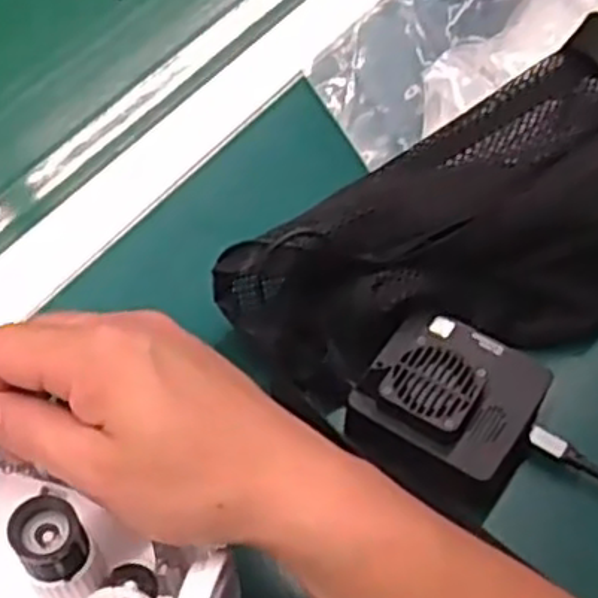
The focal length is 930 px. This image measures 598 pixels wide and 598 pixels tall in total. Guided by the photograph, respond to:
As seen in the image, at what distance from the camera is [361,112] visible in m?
0.568

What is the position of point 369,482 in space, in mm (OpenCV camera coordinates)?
(25, 64, 320)

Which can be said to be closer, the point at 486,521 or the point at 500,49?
the point at 486,521

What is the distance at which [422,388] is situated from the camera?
41.9cm

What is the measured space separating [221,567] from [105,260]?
0.247 meters

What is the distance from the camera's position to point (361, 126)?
565 millimetres

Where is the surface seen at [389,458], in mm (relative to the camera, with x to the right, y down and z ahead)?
(44, 77, 443)

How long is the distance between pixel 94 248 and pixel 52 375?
0.219m

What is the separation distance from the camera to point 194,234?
0.526 metres

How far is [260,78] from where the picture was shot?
0.593m

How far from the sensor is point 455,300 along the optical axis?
0.458m

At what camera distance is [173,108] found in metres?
0.586

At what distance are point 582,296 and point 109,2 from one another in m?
0.374

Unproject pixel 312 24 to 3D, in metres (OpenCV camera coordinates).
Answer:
(0.009, -0.177, 0.620)

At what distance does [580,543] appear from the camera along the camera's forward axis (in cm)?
42.4

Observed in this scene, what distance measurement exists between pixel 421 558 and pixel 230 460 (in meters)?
0.073

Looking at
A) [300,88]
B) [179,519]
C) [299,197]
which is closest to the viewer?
[179,519]

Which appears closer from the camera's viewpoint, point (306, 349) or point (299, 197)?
point (306, 349)

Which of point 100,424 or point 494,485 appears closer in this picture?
point 100,424

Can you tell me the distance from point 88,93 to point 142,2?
0.283ft

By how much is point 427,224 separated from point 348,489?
172mm

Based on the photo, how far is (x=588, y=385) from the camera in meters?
0.491

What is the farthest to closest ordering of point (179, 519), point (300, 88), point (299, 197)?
point (300, 88), point (299, 197), point (179, 519)
